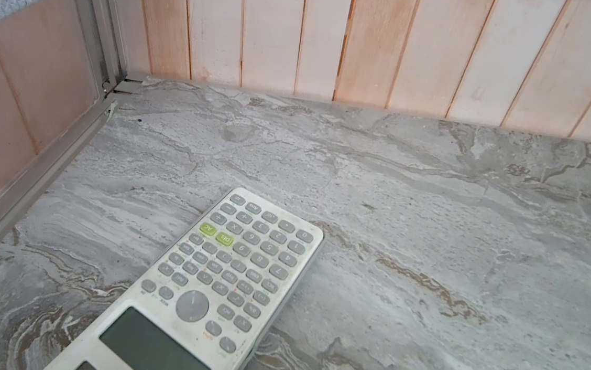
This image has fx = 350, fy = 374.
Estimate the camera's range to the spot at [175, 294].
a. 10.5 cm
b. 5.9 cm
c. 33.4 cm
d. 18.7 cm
d
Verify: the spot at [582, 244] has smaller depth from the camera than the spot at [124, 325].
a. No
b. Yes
a
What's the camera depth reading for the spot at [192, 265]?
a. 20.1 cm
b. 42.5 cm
a
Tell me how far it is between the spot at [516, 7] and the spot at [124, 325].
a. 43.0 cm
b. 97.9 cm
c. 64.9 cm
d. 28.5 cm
a
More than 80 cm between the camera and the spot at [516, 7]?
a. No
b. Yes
a
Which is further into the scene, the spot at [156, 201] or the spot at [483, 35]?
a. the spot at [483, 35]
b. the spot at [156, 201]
a
